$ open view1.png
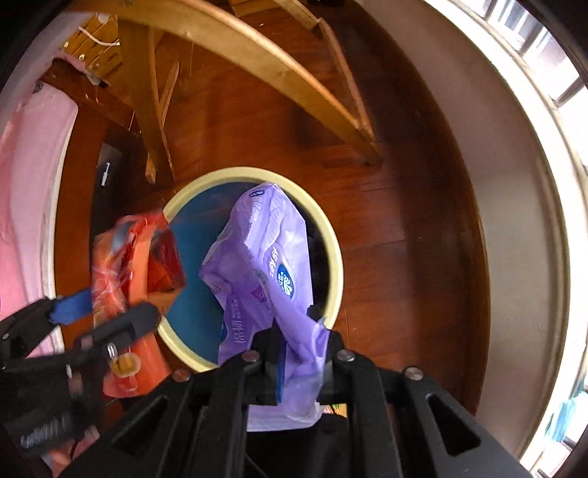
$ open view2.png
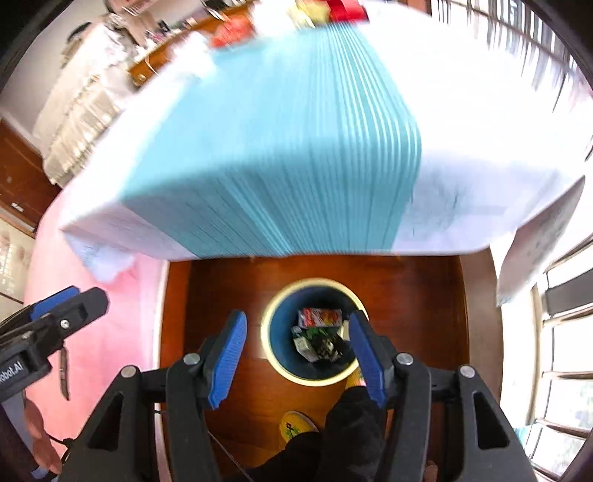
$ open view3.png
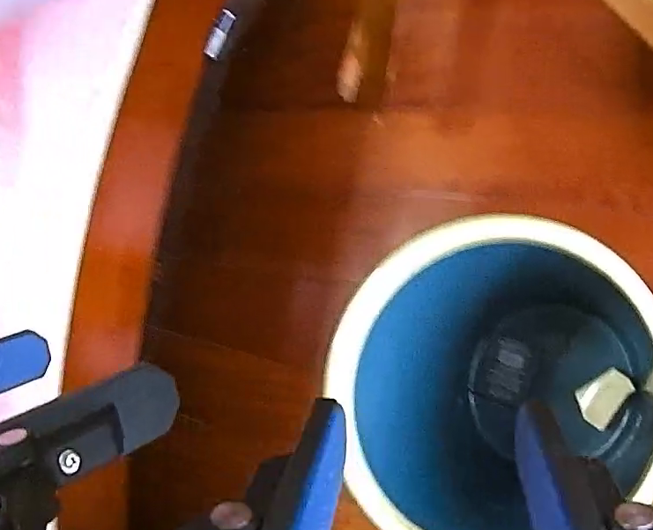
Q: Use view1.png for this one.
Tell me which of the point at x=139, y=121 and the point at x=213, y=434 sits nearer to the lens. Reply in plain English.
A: Between the point at x=213, y=434 and the point at x=139, y=121, the nearer to the camera turns out to be the point at x=213, y=434.
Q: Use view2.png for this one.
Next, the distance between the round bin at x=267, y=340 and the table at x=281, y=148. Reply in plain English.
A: From the round bin at x=267, y=340 to the table at x=281, y=148 it is 45.3 cm.
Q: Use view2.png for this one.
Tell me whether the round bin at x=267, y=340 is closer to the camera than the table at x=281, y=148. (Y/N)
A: N.
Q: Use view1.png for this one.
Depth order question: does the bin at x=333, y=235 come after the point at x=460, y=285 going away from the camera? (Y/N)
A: N.
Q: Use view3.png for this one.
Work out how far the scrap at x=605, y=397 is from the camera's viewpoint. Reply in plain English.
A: Along the camera's viewing axis, the scrap at x=605, y=397 is 46.3 cm out.
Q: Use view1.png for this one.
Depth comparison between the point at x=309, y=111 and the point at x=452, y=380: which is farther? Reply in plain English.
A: In terms of distance to the camera, between the point at x=309, y=111 and the point at x=452, y=380 the larger belongs to the point at x=452, y=380.
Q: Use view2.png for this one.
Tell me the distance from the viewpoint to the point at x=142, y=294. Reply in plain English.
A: The estimated depth of the point at x=142, y=294 from the camera is 48.1 cm.
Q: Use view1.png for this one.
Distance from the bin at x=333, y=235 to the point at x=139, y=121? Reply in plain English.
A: The Euclidean distance from the point at x=139, y=121 to the bin at x=333, y=235 measures 31.9 cm.
